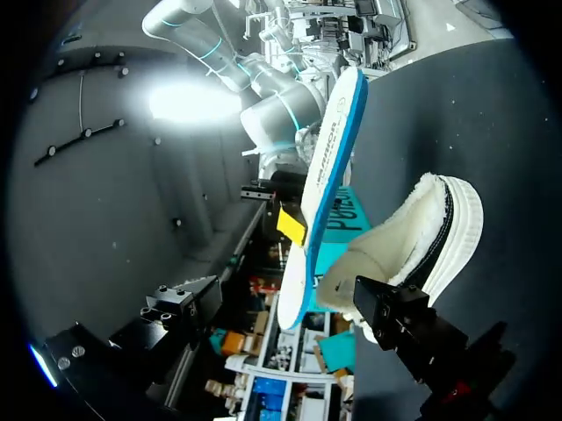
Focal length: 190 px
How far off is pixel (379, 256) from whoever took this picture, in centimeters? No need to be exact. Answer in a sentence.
The depth of pixel (379, 256) is 20 cm.
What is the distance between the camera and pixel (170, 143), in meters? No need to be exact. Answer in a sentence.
The camera is separated from pixel (170, 143) by 2.40 m.
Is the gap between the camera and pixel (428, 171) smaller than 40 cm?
Yes
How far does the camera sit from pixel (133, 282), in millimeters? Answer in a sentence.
The distance from the camera to pixel (133, 282) is 1805 mm.
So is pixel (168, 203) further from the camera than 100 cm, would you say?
Yes
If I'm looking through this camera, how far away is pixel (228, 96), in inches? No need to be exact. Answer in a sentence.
In camera coordinates, pixel (228, 96) has a depth of 97 in.
